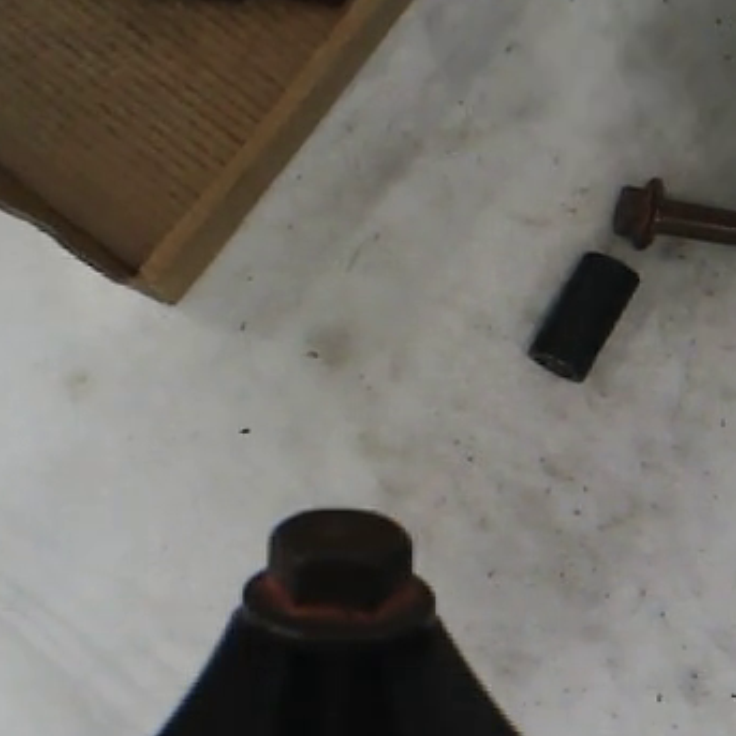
If this photo were flipped top to bottom, would the sleeve at (584, 314) appear to the right or left of the rusty brown bolt at (335, 578)?
=> Right
Rotate the picture so its left edge becomes the top. Is the sleeve at (584, 314) now below or above the rusty brown bolt at (335, 578)?
=> Below
